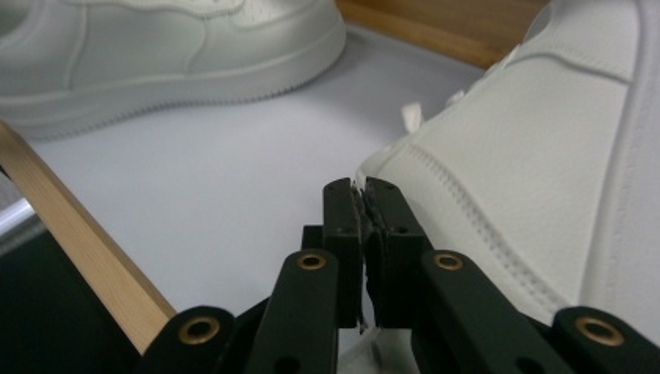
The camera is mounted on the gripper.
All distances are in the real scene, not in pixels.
> what is distance between the spot at (299,157) and the spot at (104,123)
around 16.5 centimeters
> Depth to the spot at (104,123), please.
around 27.0 centimeters
> Camera-wise, the spot at (299,157) or the spot at (563,245), which is closer?
the spot at (563,245)
> Straight-line distance, the spot at (563,245) to the spot at (112,109)?
around 29.8 centimeters
> Find the distance between the spot at (112,109) and the camera.
around 26.2 centimeters
> Out of the spot at (420,63) and the spot at (222,145), which one is the farther away?
the spot at (420,63)
> What distance is there between the spot at (222,145) and the spot at (25,143)?
around 16.0 centimeters
> Tell me how far into the scene the spot at (25,143) sits, measured from the camera.
around 26.5 centimeters
